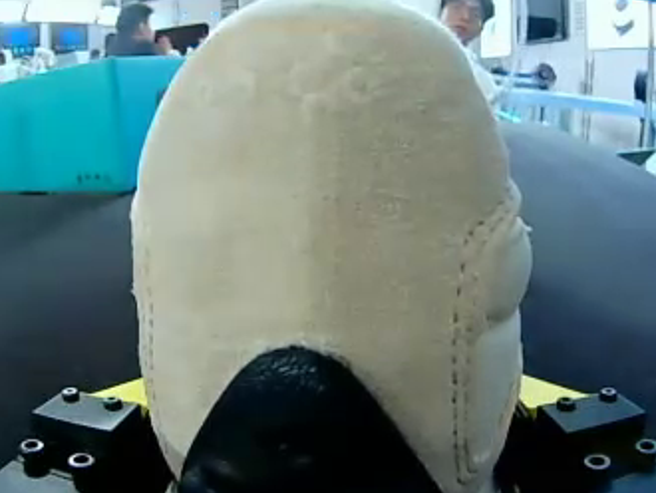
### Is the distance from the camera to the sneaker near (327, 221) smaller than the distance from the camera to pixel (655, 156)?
Yes

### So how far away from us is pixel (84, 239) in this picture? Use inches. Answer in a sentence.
The image puts pixel (84, 239) at a depth of 11.4 inches.

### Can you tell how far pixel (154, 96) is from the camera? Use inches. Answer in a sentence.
From where the picture was taken, pixel (154, 96) is about 16.6 inches away.

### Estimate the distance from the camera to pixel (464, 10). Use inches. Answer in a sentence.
Relative to the camera, pixel (464, 10) sits at a depth of 47.0 inches.

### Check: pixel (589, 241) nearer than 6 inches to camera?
No

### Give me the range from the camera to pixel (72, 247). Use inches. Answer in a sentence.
The distance between the camera and pixel (72, 247) comes out to 10.9 inches.

